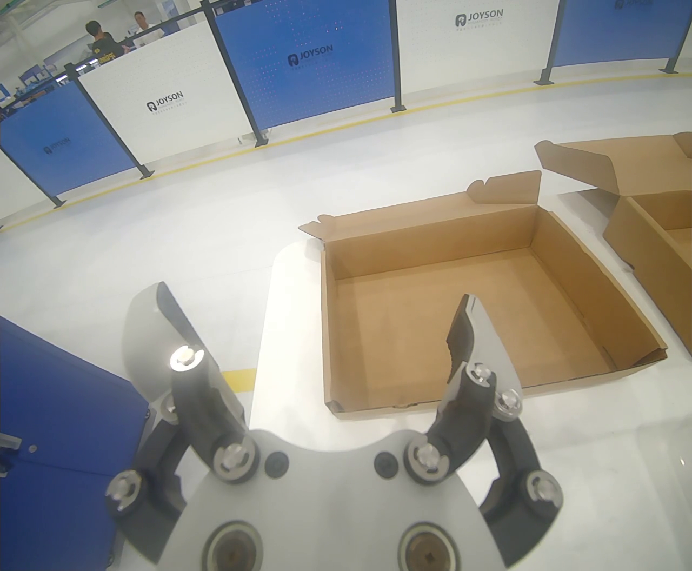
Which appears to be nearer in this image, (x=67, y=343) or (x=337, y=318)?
(x=337, y=318)

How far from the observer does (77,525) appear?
28.54 inches

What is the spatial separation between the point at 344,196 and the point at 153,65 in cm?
224.0

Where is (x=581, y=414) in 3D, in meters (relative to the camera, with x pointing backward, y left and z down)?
(-0.244, -0.250, 0.131)

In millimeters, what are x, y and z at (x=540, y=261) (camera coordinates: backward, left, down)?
(-361, -296, -34)

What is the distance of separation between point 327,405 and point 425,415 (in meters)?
0.112

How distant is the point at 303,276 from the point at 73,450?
3.480 feet

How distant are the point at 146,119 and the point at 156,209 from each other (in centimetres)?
107.8

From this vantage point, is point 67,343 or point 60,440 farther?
point 67,343

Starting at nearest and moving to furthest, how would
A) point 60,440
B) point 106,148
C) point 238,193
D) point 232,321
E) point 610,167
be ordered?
point 610,167, point 60,440, point 232,321, point 238,193, point 106,148

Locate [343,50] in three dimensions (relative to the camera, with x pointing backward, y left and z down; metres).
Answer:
(-2.226, -0.065, -2.115)

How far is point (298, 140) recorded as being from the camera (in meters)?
2.716

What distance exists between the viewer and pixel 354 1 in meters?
1.944

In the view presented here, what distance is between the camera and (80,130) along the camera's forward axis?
2.555m

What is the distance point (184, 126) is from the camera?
2.669 metres

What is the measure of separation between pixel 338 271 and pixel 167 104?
3.228m

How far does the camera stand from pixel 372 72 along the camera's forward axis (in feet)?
7.797

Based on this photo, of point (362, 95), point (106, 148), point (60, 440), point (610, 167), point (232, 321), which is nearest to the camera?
point (610, 167)

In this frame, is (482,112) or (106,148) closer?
(482,112)

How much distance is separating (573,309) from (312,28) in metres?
2.891

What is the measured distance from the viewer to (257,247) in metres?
1.724

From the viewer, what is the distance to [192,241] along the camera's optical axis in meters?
1.928

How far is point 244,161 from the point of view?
268.3 cm
